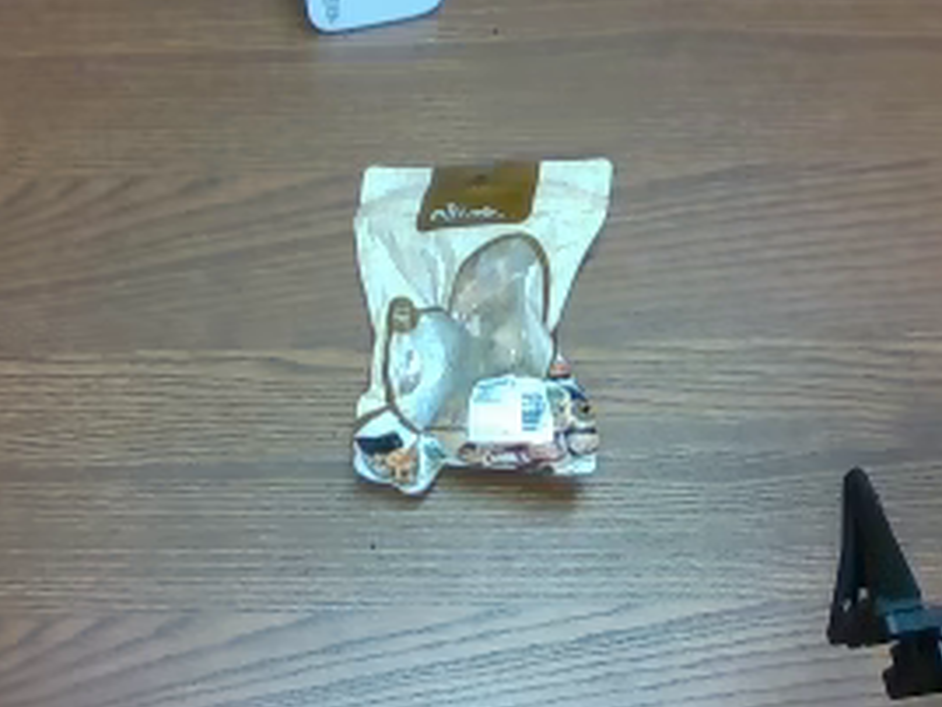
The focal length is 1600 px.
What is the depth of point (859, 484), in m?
0.733
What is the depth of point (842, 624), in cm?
72.9
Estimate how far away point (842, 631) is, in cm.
72.5
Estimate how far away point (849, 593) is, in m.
0.740
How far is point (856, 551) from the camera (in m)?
0.741
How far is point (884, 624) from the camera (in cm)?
68.3
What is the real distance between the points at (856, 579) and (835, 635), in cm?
2.8
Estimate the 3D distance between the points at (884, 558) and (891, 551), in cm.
0.6
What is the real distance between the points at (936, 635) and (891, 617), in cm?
2.0
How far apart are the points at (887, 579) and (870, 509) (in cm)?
4.0
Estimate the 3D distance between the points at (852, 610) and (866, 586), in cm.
3.6
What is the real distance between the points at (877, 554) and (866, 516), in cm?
2.3
